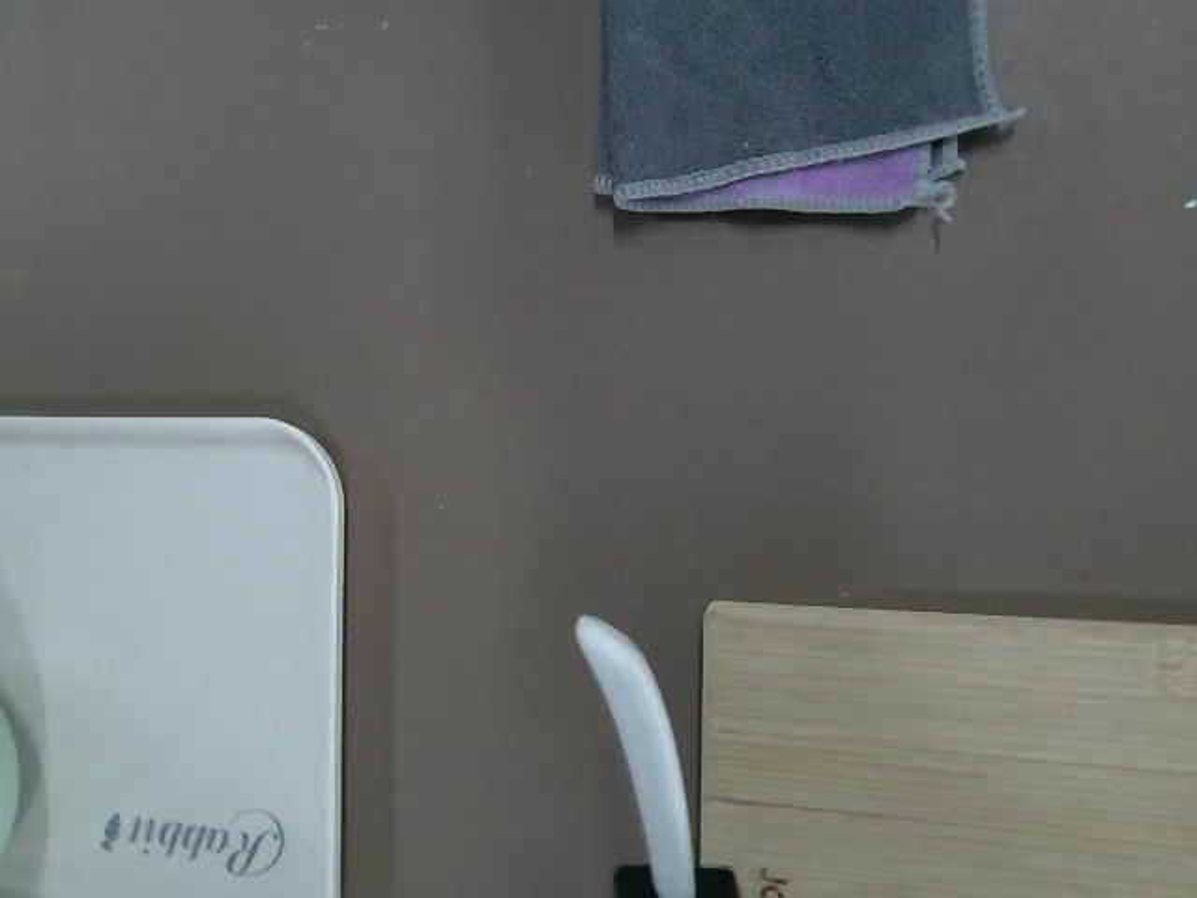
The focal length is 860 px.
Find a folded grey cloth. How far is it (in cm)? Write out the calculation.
Position in the image: (784, 92)
Edge pixels: (601, 101), (1024, 112)
Span in pixels = √((1024 − 601)² + (112 − 101)²) = 423 px
Actual span ≈ 13.9 cm
Depth = focal length × actual span ÷ span in pixels = 860 × 13.9 ÷ 423 = 28.3 cm
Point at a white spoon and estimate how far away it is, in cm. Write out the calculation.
Position in the image: (636, 747)
Edge pixels: (626, 760), (676, 744)
Span in pixels = √((676 − 626)² + (760 − 744)²) = 52 px
Actual span ≈ 1.2 cm
Depth = focal length × actual span ÷ span in pixels = 860 × 1.2 ÷ 52 = 19.8 cm
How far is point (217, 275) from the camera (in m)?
0.354
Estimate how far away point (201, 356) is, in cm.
35.6
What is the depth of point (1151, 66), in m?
0.275
